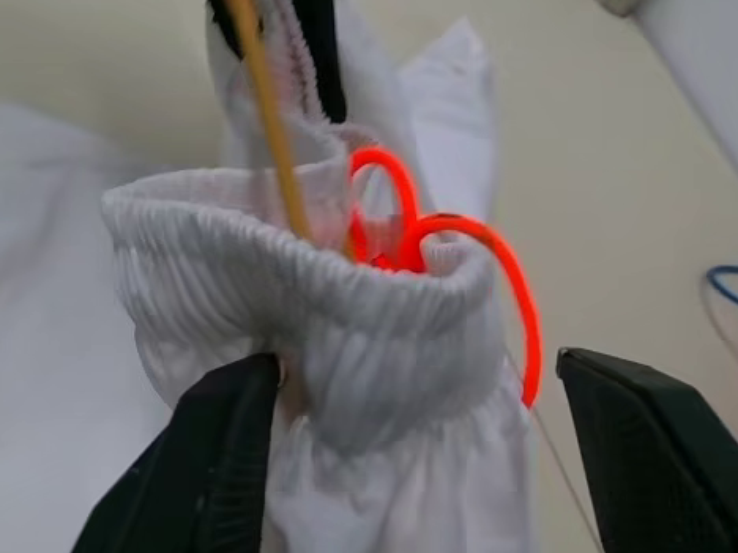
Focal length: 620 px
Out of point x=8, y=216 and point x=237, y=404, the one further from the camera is point x=8, y=216.
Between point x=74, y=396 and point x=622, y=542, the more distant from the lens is point x=74, y=396.
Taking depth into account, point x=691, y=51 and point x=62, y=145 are 64 centimetres apart.
